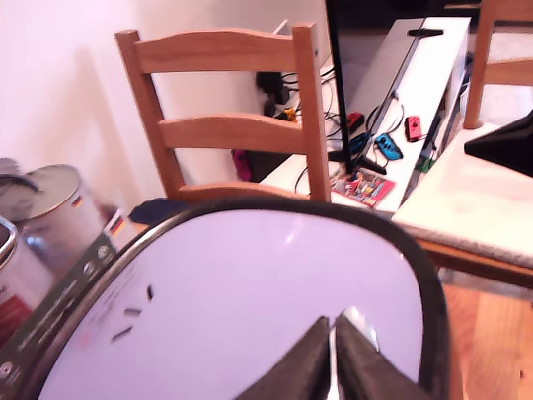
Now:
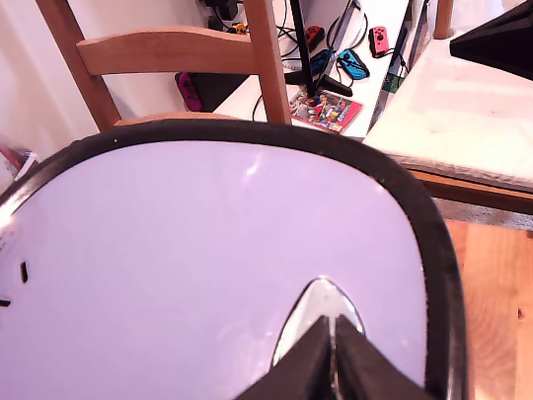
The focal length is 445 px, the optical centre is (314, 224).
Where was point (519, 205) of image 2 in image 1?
out of view
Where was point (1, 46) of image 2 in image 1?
[98, 121]
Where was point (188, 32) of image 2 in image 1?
[250, 118]
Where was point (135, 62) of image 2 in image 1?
[204, 140]
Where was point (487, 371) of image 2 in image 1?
out of view
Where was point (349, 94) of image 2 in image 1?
[384, 173]
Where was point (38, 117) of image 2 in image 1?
[118, 178]
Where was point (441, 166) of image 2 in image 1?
[465, 242]
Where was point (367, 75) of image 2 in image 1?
[401, 157]
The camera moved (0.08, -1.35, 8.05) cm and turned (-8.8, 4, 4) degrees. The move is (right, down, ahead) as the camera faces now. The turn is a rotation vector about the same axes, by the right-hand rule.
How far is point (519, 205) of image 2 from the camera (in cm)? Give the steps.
Match in image 1: out of view, so can't triangulate
Estimated depth ≈ 83.7 cm
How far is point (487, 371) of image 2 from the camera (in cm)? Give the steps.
Match in image 1: out of view, so can't triangulate
Estimated depth ≈ 36.1 cm
